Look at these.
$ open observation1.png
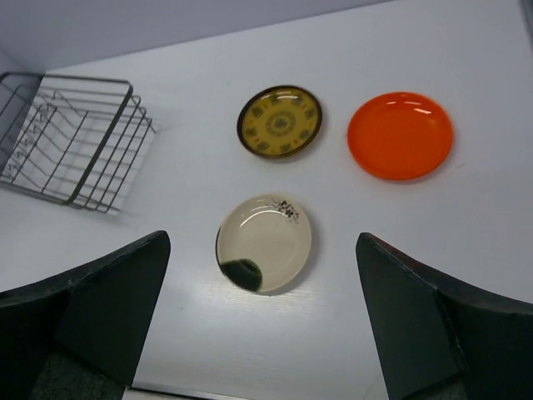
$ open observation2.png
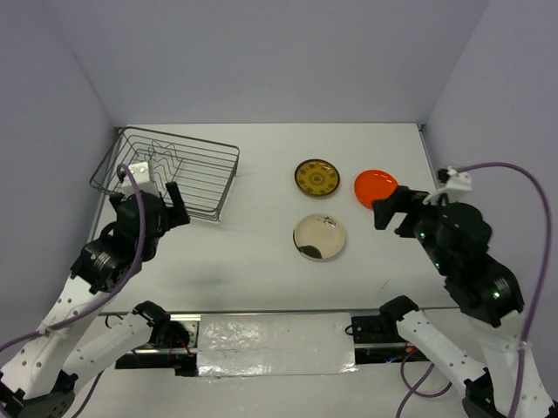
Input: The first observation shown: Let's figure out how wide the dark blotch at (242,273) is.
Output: 1.6 inches
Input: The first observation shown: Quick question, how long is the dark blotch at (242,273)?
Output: 2.4 inches
